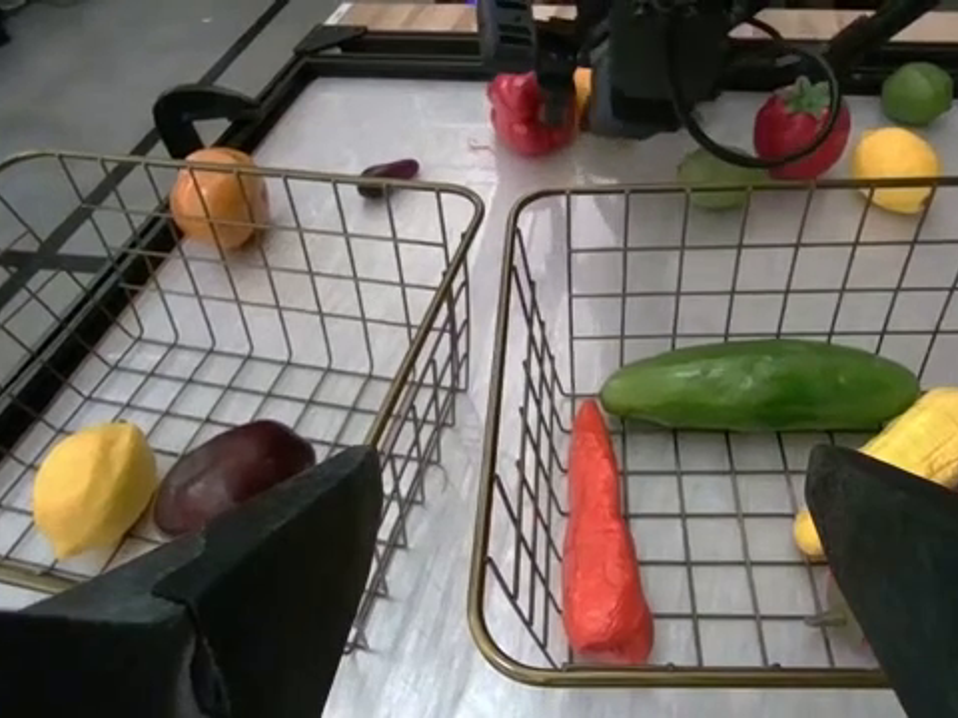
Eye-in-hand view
Question: In 3D, how far are the fingertips from the long red pepper near [603, 539]?
A. 123.5 cm
B. 36.4 cm
C. 19.8 cm
D. 67.1 cm
Answer: C.

Question: How far in the gripper's pointing direction does the lemon near [96, 485] lie beyond the fingertips?
A. 10.5 cm
B. 30.0 cm
C. 50.9 cm
D. 17.7 cm
Answer: D.

Question: How far does the cucumber near [759, 385] sit to either side of the jaws?
A. right: 10.3 cm
B. left: 10.3 cm
Answer: A.

Question: Tell me whether the jaws would still fall short of the dark plum near [234, 473] once pushed 24 cm along their axis.
A. No
B. Yes
Answer: A.

Question: Could you work out how far sideways the hand has to go to line up with the lemon near [96, 485]?
A. right: 22.5 cm
B. left: 22.5 cm
Answer: B.

Question: Would you say the dark plum near [234, 473] is left or right of the gripper?
A. left
B. right
Answer: A.

